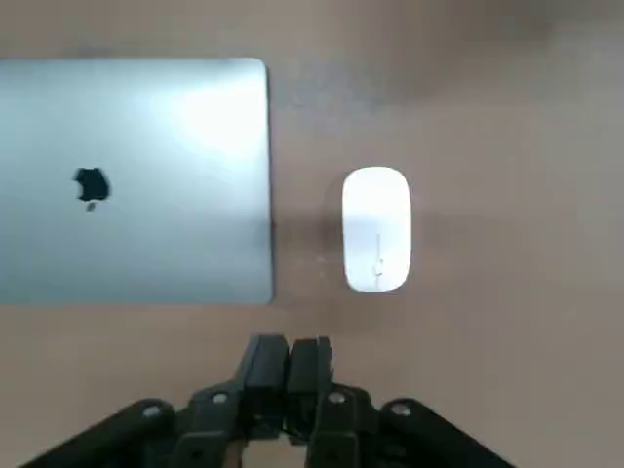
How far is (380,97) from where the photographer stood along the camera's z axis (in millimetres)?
322

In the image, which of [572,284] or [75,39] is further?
[572,284]

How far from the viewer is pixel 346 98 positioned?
322 mm

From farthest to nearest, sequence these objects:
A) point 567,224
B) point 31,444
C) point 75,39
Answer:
point 31,444 → point 567,224 → point 75,39

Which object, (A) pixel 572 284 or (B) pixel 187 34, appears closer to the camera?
(B) pixel 187 34

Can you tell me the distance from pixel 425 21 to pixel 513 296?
259 millimetres

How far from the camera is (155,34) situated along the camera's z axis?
0.311 metres

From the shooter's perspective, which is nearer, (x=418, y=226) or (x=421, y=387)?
(x=418, y=226)

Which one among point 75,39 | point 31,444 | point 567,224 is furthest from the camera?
point 31,444

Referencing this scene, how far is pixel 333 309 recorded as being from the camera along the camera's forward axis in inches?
14.05

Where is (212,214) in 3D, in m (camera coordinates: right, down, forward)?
(-0.091, -0.020, 0.332)

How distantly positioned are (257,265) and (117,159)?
0.151 metres

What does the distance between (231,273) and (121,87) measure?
182mm

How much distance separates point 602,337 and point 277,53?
0.405 m

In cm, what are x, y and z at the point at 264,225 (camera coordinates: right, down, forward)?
(-4.5, -1.1, 33.5)

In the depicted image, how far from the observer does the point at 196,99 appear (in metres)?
0.314

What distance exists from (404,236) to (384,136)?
89 mm

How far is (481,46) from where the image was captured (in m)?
0.316

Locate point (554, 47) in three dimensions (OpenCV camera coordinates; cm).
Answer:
(20.2, -16.2, 31.6)

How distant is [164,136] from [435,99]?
23.4cm

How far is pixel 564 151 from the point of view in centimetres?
33.2

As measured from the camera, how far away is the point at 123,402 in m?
0.372

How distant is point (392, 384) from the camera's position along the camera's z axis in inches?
14.63
